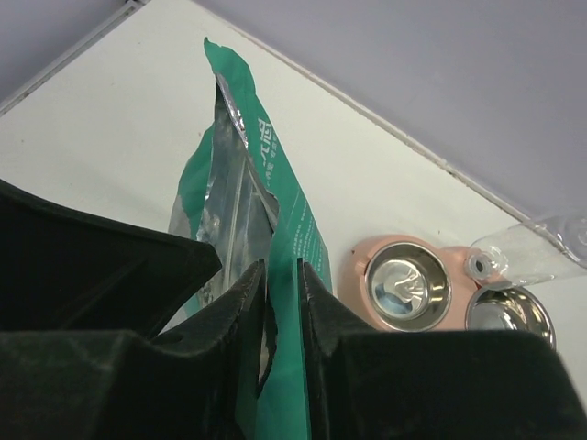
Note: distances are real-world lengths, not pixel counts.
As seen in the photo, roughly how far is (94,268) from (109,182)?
1.401 feet

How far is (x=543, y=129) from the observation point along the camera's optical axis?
48.0 centimetres

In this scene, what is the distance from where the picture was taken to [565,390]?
3.0 cm

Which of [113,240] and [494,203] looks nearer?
[113,240]

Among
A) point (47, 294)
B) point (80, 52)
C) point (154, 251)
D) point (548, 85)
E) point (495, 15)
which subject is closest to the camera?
point (47, 294)

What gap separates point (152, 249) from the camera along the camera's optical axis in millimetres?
132

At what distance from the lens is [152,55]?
570mm

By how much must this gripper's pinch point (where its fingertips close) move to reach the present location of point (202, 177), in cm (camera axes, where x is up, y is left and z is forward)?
(4.8, 5.3, 7.8)

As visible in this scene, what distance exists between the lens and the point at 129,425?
1.54 inches

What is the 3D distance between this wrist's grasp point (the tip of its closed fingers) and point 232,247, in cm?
2.6

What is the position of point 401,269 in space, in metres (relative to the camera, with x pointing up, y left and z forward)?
(-0.066, -0.147, 0.504)

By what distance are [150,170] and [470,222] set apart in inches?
19.69

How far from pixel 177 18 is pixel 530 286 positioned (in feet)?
2.384

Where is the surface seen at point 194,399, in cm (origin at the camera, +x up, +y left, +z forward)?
(-2.7, 1.6, 5.5)

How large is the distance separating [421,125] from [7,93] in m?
0.633

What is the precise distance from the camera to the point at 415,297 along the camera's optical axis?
1.625 feet

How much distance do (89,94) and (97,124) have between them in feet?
0.173

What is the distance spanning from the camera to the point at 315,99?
0.601 metres

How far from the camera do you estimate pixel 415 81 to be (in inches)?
20.78

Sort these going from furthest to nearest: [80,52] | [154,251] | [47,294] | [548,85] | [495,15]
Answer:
[80,52] > [548,85] > [495,15] > [154,251] > [47,294]

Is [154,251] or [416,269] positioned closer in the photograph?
[154,251]

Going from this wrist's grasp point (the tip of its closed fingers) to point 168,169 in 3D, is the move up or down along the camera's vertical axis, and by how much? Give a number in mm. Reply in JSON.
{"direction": "up", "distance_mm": 95}

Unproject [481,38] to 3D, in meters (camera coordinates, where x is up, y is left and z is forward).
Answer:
(0.221, -0.225, 0.430)

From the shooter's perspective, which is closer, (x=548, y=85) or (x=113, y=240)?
(x=113, y=240)

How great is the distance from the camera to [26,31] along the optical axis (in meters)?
0.515

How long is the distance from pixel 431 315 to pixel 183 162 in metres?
0.403

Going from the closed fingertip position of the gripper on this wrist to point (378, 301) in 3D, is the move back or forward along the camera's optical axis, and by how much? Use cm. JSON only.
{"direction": "forward", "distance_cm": 33.2}
